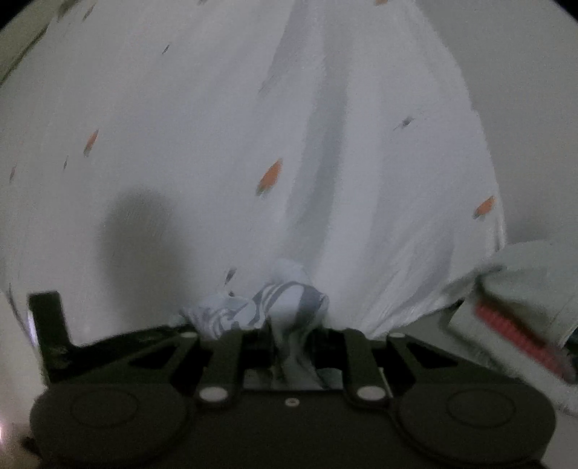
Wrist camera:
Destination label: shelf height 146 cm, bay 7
Please report the distance between the lens and the spot at pixel (523, 219). -> about 0.495 m
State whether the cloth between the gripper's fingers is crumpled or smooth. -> Crumpled
From where this photo was taken, how far away is the spot at pixel (422, 261)? -> about 0.546 m
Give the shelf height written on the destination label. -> 146 cm
The red ribbed strip at (509, 329) or the spot at pixel (97, 277): which one is farther away from the camera? -> the spot at pixel (97, 277)
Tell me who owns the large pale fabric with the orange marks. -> Can't tell from the photo
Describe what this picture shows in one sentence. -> A dark gripper at the bottom of the view is in front of a crumpled grey-white cloth, with a large pale fabric with small orange and grey marks spread out behind it.
